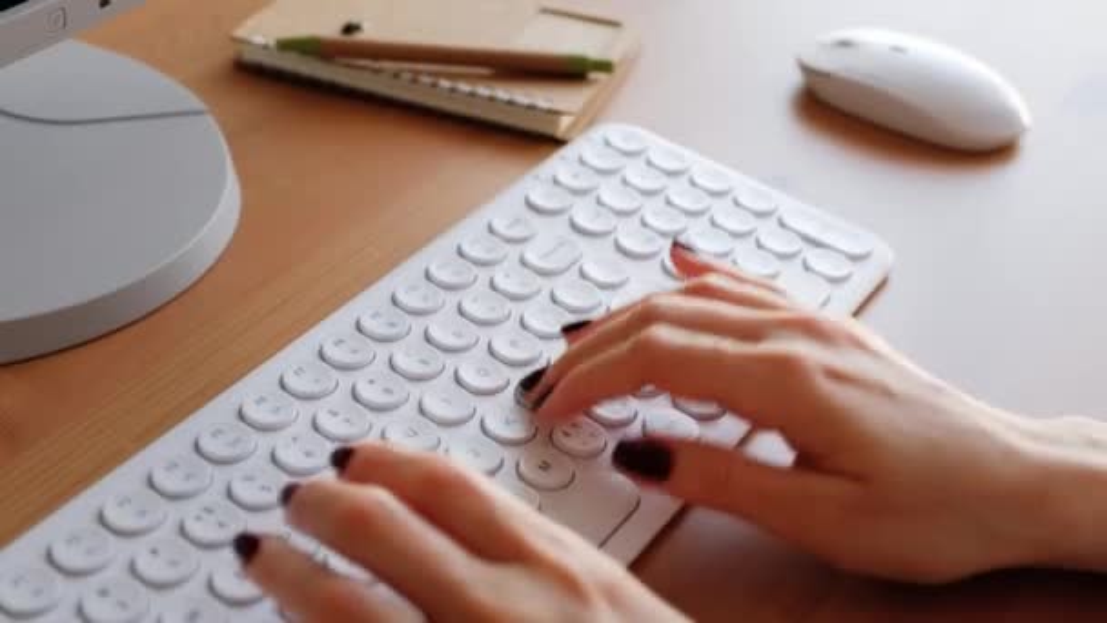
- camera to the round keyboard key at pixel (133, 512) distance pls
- Approximately 0.563 m.
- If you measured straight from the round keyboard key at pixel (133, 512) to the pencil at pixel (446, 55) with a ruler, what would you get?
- Roughly 0.237 m in a straight line.
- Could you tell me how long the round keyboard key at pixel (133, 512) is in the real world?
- Maybe 0.016 m.
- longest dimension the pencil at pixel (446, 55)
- Somewhere around 0.114 m.
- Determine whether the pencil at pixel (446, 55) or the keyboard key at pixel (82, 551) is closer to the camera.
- The keyboard key.
